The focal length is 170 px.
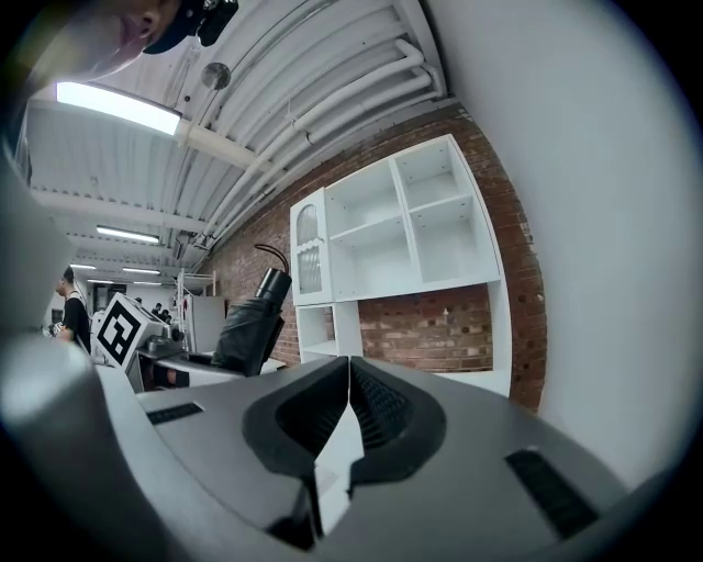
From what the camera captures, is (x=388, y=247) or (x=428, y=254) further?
(x=388, y=247)

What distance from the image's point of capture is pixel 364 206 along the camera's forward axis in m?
1.004

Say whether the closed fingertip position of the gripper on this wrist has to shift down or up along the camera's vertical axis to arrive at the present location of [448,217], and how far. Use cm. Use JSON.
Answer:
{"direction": "up", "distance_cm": 33.4}

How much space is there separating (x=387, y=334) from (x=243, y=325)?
2.955 feet

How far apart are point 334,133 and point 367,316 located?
55.47 inches

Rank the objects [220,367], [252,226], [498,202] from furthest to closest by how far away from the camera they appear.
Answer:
1. [252,226]
2. [498,202]
3. [220,367]

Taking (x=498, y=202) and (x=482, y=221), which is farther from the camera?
(x=498, y=202)

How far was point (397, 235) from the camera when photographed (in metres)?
0.851

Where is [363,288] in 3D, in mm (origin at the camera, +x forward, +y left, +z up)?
(973, -59, -53)

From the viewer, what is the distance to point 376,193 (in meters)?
0.942

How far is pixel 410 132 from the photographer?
36.92 inches

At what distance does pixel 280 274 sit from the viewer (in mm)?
223

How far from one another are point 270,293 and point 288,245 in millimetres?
1424

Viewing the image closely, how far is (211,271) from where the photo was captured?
2931 millimetres

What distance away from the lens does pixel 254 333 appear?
17.4cm

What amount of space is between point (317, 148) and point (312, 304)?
128.2 centimetres

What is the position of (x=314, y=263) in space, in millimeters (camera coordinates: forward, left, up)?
(869, 204, 81)

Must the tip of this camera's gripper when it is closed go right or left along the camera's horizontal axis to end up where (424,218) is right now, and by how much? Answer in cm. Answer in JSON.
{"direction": "right", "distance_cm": 32.5}

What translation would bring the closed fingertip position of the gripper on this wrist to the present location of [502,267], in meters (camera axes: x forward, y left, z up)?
(0.337, -0.507, 0.093)

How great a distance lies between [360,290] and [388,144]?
43.17 inches

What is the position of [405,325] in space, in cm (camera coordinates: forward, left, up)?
(90.5, -30.2, -26.4)

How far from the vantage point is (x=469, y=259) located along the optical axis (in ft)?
2.257

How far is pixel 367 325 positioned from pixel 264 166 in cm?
170.0

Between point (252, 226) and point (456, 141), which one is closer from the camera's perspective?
point (456, 141)

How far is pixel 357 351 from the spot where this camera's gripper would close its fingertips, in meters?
0.849

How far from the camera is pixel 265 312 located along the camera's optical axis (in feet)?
0.620

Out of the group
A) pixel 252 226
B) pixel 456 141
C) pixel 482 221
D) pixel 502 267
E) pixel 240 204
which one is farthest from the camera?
pixel 252 226
